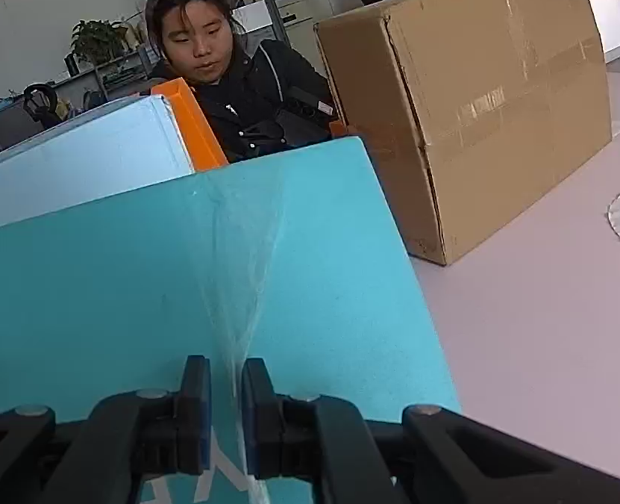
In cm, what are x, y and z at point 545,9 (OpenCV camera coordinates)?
(31.0, -29.8, 61.3)

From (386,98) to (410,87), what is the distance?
1.43 inches

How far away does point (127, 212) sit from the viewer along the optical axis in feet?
0.556

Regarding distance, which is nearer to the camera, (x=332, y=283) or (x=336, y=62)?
(x=332, y=283)

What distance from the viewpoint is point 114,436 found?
0.250 feet

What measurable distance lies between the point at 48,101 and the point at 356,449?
2619mm

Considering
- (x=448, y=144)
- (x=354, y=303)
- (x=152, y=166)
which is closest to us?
(x=354, y=303)

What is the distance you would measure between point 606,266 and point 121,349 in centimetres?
49.5

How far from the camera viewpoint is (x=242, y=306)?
16.3 cm

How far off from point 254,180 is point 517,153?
0.524 metres

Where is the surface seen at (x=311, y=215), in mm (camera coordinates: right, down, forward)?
(1, -12, 177)

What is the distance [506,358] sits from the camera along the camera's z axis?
1.455 ft

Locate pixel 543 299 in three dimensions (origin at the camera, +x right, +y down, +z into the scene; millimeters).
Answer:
(224, 45, 497)

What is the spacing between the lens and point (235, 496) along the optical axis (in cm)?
13.8

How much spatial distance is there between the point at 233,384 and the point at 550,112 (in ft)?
2.074

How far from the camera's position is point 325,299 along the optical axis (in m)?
0.166

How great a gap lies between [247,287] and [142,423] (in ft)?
0.258

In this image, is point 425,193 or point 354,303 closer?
point 354,303

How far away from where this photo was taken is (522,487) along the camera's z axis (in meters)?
0.065

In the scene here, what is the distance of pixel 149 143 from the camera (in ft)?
1.396

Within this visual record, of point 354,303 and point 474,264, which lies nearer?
point 354,303

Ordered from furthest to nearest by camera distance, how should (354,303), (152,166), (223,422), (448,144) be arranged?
1. (448,144)
2. (152,166)
3. (354,303)
4. (223,422)

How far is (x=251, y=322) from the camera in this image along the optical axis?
161 mm
